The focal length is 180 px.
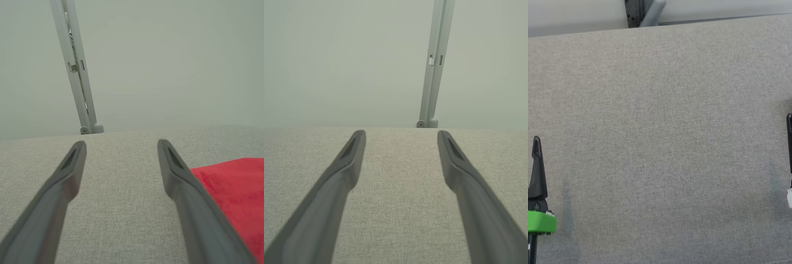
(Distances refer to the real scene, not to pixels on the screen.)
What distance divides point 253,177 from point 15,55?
2.506 ft

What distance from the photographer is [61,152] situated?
36.8 centimetres

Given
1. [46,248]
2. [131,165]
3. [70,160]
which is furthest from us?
[131,165]

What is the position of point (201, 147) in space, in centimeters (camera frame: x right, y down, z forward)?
(13.4, 2.9, 36.3)

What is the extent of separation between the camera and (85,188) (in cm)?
27.6

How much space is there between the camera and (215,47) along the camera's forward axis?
62.4 cm

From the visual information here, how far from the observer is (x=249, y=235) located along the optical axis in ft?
0.48

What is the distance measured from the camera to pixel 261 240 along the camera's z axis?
143 mm

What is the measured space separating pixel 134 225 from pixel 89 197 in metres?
0.08

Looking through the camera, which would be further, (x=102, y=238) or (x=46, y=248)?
(x=102, y=238)

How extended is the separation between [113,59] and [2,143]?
0.44 metres

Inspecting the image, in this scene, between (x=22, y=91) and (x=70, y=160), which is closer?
(x=70, y=160)

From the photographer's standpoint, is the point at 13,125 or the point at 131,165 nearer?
the point at 131,165

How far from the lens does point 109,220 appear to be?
0.23 m

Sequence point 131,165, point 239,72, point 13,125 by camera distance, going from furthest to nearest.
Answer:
point 13,125 → point 239,72 → point 131,165

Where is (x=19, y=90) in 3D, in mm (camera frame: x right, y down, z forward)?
(-447, -164, 677)

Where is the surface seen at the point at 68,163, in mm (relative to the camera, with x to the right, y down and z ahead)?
(-32, 16, 90)

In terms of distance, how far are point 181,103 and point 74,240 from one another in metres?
0.62

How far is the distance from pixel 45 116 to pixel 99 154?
494 mm

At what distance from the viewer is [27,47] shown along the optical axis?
603mm

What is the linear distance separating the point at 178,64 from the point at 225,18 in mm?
188

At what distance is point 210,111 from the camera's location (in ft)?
2.42

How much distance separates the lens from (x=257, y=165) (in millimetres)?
210
